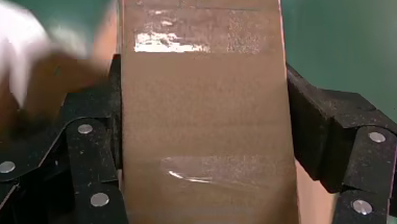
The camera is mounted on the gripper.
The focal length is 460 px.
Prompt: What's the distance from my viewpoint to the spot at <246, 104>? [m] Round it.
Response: 0.14 m

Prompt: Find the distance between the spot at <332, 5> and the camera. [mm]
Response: 603 mm

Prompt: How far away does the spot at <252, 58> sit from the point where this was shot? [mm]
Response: 142 mm

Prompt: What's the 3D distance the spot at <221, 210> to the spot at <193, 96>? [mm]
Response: 34 mm

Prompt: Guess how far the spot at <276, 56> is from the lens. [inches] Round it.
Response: 6 in

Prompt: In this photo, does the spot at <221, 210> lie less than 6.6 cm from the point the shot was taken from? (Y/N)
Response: N

